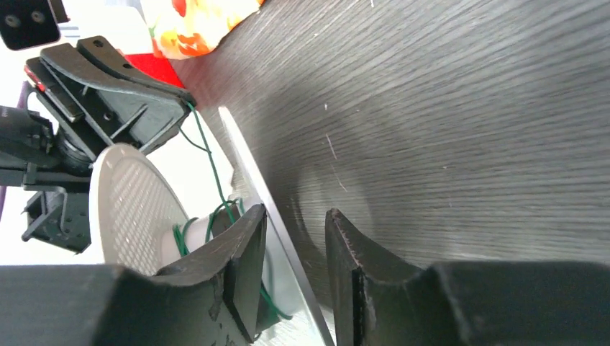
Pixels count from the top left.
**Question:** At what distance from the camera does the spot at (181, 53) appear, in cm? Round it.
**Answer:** 31 cm

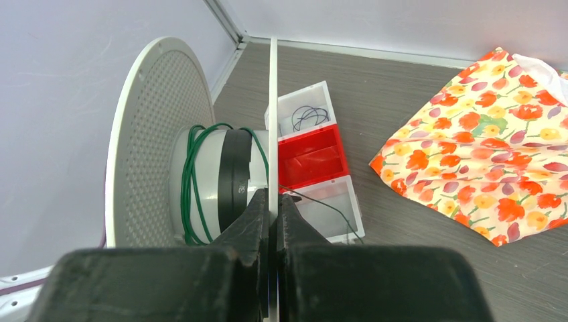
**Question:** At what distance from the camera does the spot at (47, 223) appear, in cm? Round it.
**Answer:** 69 cm

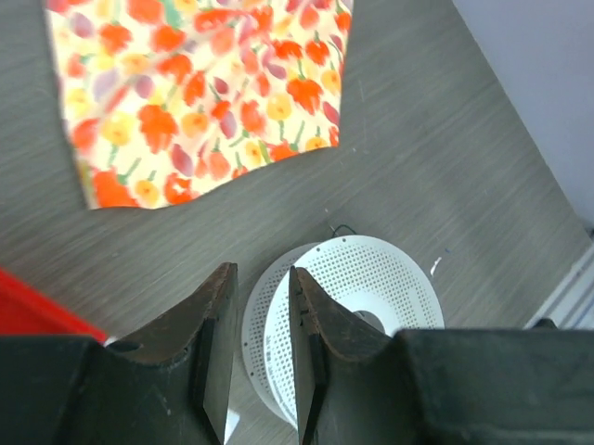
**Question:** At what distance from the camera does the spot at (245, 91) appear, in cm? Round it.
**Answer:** 43 cm

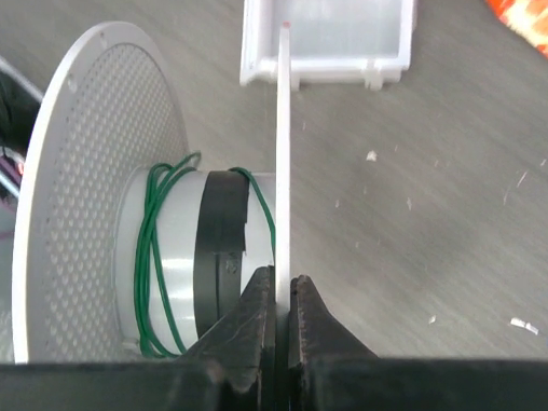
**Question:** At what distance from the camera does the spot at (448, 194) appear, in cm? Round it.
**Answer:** 48 cm

